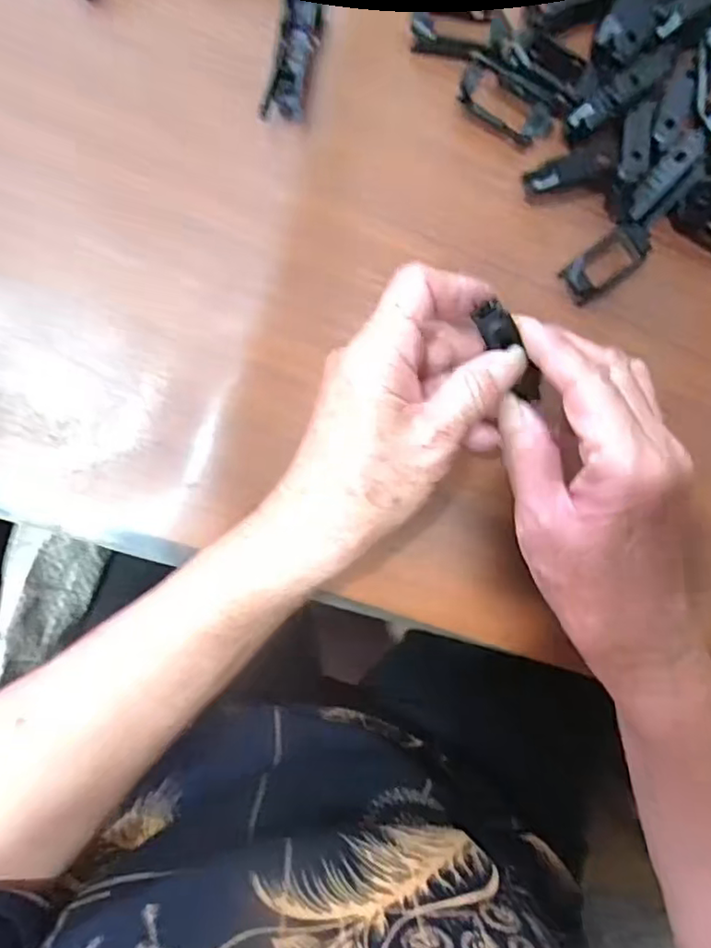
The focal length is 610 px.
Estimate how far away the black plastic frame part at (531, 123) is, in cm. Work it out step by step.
Endpoints: (460, 80), (547, 135)
True size ~ 5.2 cm
Size in pixels = sqrt((547 - 460)**2 + (135 - 80)**2) = 103 px
Depth = focal length * true size / size in pixels = 610 * 5.2 / 103 = 30.8 cm
